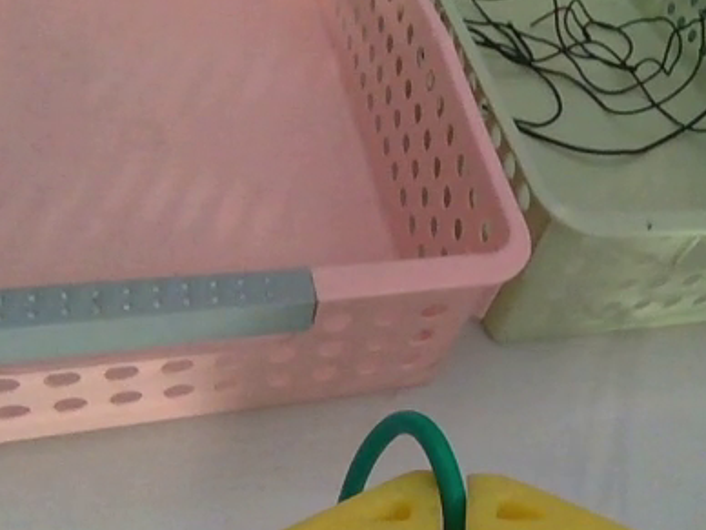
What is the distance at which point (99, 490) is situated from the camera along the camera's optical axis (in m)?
0.22

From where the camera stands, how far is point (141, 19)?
0.37 m

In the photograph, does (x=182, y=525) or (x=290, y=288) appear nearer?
(x=290, y=288)

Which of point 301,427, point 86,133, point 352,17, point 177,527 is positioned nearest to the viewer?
point 177,527

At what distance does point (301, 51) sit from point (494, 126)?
15.9cm

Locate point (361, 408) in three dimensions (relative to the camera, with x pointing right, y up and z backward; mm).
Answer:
(3, -50, -251)

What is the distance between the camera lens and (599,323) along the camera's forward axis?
0.28 meters

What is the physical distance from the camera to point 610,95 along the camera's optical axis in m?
0.39

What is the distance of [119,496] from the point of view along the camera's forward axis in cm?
22.4

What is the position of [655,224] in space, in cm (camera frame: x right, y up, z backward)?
(9.4, 1.2, -21.1)

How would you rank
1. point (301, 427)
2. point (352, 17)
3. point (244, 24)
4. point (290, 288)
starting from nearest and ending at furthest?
point (290, 288)
point (301, 427)
point (352, 17)
point (244, 24)

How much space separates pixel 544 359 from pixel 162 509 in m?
0.15

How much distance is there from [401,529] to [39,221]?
0.789 feet

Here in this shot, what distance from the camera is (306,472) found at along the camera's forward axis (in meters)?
0.23

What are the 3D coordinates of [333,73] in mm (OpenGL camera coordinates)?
(-9, 97, -363)

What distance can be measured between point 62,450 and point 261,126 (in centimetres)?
16.3

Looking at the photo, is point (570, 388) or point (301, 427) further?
point (570, 388)

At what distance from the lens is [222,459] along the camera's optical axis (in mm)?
234

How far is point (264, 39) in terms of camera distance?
14.67 inches

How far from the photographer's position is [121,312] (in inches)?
6.53

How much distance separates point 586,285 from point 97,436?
16.7 centimetres

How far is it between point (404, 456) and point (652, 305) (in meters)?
0.11

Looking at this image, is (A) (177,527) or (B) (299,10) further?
(B) (299,10)
